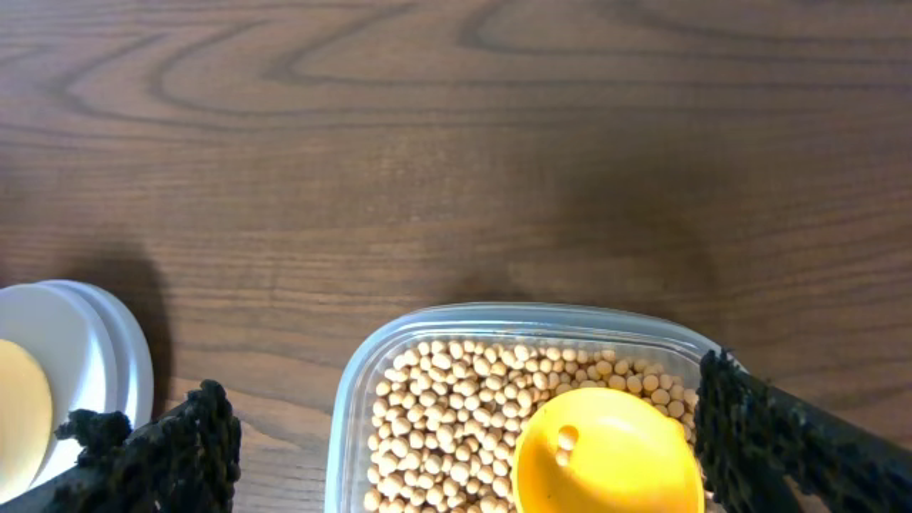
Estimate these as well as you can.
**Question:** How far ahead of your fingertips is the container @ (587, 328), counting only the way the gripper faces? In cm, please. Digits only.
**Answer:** 7.8

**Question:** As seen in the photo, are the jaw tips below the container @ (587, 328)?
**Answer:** yes

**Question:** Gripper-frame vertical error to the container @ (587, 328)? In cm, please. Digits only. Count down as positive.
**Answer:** 2.8

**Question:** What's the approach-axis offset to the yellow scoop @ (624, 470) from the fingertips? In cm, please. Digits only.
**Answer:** 5.4

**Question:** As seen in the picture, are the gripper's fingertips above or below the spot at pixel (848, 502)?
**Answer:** above

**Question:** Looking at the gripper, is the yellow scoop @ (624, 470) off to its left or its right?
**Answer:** right

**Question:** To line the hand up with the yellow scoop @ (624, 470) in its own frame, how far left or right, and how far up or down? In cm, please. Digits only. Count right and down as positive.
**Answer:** (6.6, 7.7)

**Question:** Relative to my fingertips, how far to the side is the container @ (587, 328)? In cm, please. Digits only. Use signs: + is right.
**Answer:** 5.2

